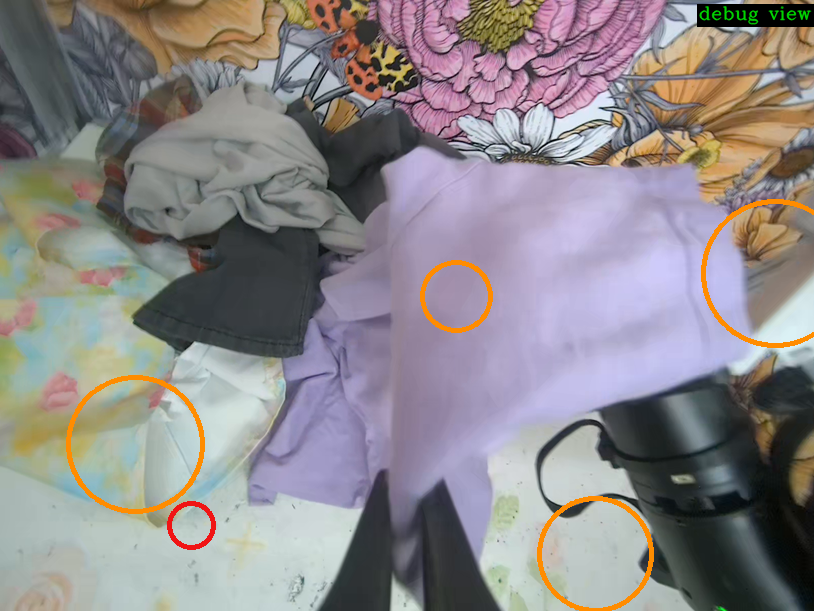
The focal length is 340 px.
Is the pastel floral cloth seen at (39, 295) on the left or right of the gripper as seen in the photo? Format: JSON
{"estimate": "left"}
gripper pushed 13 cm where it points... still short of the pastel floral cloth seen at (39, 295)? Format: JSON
{"estimate": true}
